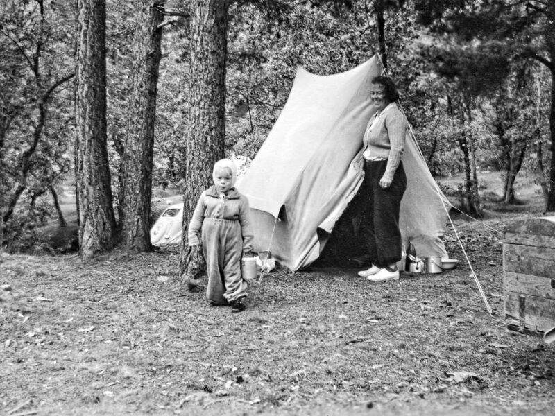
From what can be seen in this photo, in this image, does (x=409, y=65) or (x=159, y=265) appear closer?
(x=159, y=265)

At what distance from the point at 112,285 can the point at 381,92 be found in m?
3.62

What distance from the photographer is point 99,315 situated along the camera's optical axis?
5082mm

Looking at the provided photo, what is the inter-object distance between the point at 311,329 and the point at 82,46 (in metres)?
5.35

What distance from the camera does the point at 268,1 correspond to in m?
8.58

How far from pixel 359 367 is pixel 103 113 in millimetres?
5606

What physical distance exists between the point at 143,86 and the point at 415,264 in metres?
4.39

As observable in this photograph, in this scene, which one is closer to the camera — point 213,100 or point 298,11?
point 213,100

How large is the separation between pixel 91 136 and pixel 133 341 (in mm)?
4158

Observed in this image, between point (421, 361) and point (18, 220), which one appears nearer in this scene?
point (421, 361)

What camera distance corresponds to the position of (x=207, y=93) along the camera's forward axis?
571 centimetres

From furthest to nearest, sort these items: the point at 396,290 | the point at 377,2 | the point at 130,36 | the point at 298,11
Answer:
the point at 130,36 → the point at 298,11 → the point at 377,2 → the point at 396,290

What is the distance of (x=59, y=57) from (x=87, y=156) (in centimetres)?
622

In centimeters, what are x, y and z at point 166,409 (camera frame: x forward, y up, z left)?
(315, -110, 60)

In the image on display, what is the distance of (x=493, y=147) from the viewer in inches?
774

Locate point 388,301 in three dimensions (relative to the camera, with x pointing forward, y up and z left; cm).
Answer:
(550, -89, -106)

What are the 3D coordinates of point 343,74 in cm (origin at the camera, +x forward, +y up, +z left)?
(754, 174, -87)

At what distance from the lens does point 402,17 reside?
11.0 meters

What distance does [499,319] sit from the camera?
15.8ft

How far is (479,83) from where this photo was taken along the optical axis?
11.1 metres

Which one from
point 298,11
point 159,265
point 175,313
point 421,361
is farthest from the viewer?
point 298,11

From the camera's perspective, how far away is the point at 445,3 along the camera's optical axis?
974cm

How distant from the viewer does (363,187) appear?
7.33m
